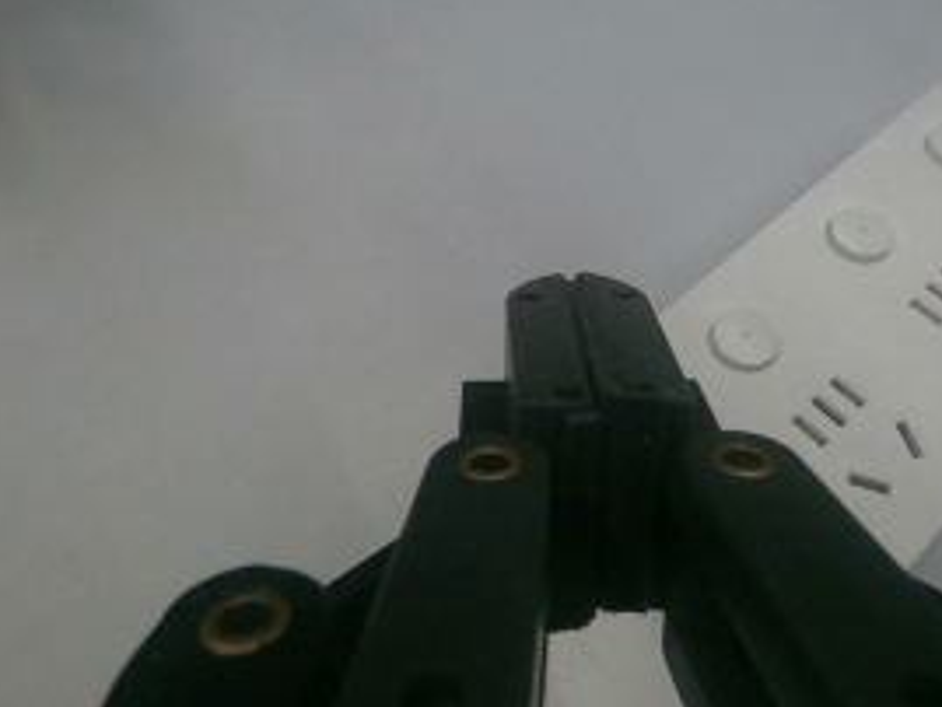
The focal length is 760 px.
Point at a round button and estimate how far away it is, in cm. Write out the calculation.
Pixel: (744, 337)
Edge pixels: (709, 337), (779, 337)
Size in pixels = 779 - 709 = 70 px
True size ≈ 1.5 cm
Distance from the camera = focal length · true size / size in pixels = 760 · 1.5 / 70 = 16.3 cm
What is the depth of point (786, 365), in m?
0.16
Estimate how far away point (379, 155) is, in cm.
23.8
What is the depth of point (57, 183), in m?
0.24
